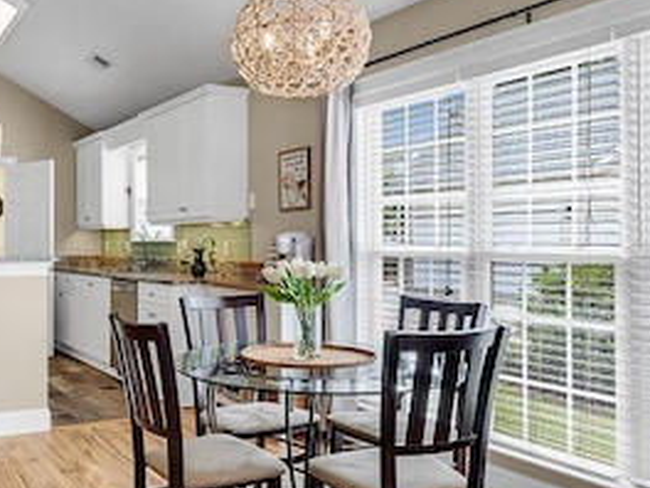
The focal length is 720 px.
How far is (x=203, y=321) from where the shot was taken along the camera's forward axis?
328 cm

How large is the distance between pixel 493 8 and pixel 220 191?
250cm

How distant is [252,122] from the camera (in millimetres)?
5430

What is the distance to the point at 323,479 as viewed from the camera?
7.58 ft

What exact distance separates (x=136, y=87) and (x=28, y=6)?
46.4 inches

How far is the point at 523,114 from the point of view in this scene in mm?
3556

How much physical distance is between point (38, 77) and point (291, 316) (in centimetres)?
414

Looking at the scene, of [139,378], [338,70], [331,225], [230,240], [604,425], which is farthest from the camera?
[230,240]

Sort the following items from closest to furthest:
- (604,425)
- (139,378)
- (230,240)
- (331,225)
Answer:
1. (139,378)
2. (604,425)
3. (331,225)
4. (230,240)

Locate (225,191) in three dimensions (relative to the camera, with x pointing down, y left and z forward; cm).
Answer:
(-41, 79, 543)

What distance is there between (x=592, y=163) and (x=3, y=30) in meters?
4.99

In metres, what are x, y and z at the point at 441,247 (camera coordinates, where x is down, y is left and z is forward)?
(0.02, -0.57, 3.95)

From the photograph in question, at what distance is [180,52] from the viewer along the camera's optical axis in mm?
5465

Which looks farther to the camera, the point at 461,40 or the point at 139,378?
the point at 461,40

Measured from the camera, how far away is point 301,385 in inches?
88.4

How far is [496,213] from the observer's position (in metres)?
3.68

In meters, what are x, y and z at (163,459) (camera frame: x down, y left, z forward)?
(0.71, 0.54, 2.34)

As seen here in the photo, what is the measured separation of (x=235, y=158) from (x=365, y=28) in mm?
2842

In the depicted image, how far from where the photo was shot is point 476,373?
2251 mm

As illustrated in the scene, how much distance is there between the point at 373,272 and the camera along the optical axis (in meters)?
4.34

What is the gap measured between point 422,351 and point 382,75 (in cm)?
243

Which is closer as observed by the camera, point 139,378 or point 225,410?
point 139,378

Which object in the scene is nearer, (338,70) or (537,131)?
(338,70)
